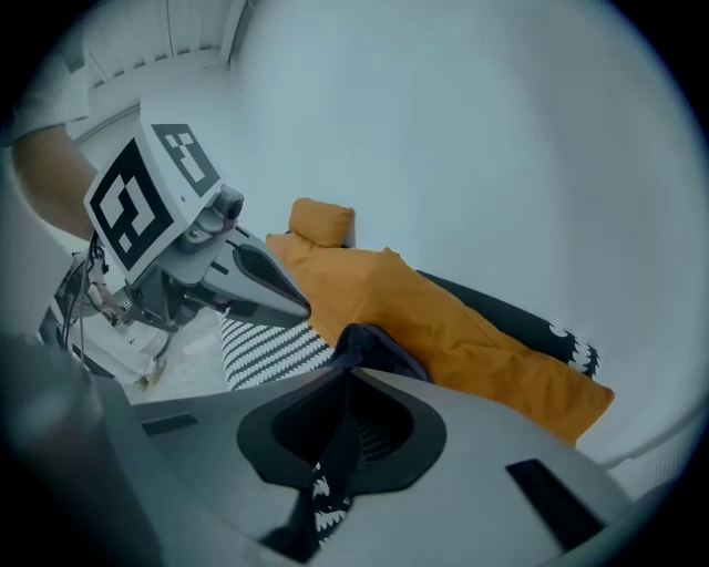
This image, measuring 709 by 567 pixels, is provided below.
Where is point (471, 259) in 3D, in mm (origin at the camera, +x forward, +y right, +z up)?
(332, 266, 54)

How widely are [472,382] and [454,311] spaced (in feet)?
0.393

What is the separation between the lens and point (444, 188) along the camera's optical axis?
31.0 centimetres

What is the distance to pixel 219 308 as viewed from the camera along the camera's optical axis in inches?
3.33

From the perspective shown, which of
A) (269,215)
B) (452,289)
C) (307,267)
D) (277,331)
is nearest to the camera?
(452,289)

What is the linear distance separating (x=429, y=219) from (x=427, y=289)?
0.194 metres

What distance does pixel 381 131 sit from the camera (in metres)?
0.342

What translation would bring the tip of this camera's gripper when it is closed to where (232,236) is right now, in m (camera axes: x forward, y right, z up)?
(0.015, -0.096, 0.093)

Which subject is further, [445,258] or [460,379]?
[445,258]

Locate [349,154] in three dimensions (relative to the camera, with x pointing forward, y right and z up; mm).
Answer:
(455, -14, 411)

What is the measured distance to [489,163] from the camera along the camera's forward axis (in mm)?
221

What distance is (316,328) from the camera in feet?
2.065

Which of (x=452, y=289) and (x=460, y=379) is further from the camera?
(x=452, y=289)

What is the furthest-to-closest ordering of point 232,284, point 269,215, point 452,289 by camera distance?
point 269,215 > point 452,289 > point 232,284

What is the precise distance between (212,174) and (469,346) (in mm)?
360

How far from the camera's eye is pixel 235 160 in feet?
3.944

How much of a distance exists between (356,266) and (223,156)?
2.005 meters

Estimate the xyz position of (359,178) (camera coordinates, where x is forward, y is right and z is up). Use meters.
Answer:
(0.475, 0.018, 0.329)

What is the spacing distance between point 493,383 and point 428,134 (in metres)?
0.486

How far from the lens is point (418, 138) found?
0.963 feet

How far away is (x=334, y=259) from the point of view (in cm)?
47.3

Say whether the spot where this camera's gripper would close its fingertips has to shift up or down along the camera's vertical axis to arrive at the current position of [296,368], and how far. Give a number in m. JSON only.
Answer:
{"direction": "down", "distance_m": 0.234}

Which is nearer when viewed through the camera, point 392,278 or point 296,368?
point 392,278

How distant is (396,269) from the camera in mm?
314

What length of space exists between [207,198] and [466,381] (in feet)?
1.205

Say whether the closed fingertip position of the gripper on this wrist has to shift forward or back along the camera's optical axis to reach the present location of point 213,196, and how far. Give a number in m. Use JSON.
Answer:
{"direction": "back", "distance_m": 0.020}

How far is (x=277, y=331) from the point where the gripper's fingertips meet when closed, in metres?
0.667
